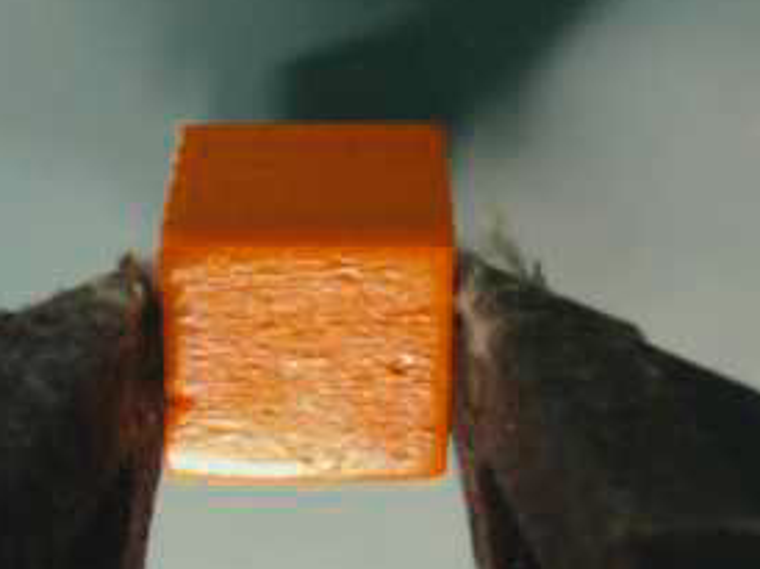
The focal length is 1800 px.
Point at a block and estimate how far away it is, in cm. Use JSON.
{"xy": [306, 301], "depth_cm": 13.9}
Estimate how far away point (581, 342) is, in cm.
12.3
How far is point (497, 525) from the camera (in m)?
0.132
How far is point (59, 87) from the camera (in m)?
0.187
